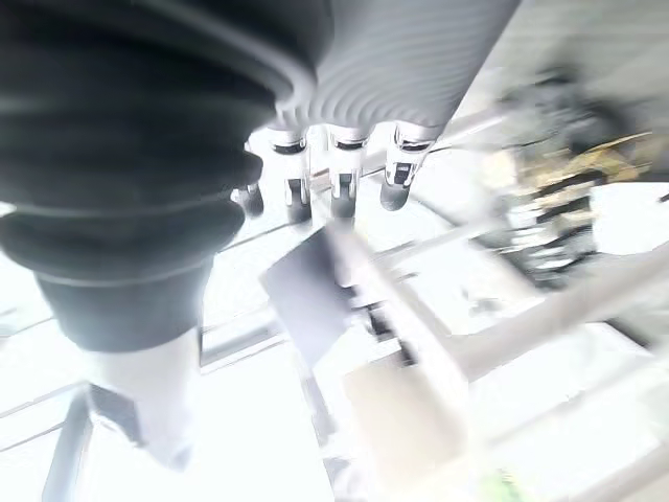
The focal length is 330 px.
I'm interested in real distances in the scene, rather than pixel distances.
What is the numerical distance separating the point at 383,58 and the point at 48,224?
0.074 meters

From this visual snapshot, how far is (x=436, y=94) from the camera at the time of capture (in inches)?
3.24

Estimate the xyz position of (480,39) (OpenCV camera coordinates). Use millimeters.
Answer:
(47, -67, 97)

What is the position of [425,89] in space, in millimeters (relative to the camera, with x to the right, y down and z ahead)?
(26, -43, 80)

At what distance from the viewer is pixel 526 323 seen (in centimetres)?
45.3

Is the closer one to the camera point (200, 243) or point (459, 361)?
point (200, 243)

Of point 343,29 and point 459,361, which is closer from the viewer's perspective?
point 343,29

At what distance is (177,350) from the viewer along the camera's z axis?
0.144 metres

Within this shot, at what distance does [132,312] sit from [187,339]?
0.031 meters

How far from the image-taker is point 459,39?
7.3 centimetres

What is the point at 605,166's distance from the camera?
834 millimetres

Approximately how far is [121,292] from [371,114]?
0.098 meters

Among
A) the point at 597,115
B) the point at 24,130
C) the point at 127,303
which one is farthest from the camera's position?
the point at 597,115

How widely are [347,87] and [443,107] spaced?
0.029 meters

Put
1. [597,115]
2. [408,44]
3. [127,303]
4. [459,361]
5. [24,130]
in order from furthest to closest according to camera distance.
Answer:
[597,115] → [459,361] → [127,303] → [408,44] → [24,130]

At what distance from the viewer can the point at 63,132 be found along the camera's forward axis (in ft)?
0.159

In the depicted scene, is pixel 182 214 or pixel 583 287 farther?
pixel 583 287

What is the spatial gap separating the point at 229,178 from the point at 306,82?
0.024 meters

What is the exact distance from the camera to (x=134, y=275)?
0.067m

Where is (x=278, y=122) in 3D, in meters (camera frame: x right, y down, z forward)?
(-0.010, -0.037, 0.084)

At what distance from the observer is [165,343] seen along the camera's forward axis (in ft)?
0.451

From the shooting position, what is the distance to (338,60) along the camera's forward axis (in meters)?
0.068

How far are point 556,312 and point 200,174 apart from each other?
21.03 inches
